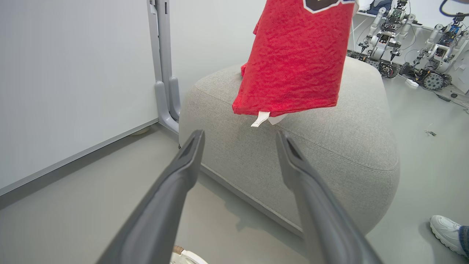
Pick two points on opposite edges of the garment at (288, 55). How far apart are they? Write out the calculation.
Actual size ≈ 12.9 cm
Endpoints: (252, 49), (343, 65)
Size in the image = sqrt((343 - 252)^2 + (65 - 49)^2) = 92 px
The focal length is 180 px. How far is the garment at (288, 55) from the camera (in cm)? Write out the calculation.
Distance from the camera = focal length * actual size / size in the image = 180 * 12.9 / 92 = 25.2 cm
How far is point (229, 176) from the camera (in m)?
0.499
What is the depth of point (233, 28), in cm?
89.7
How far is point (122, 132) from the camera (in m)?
0.679
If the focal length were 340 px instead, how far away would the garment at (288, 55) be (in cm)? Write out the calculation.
Distance from the camera = focal length * actual size / size in the image = 340 * 12.9 / 92 = 47.7 cm
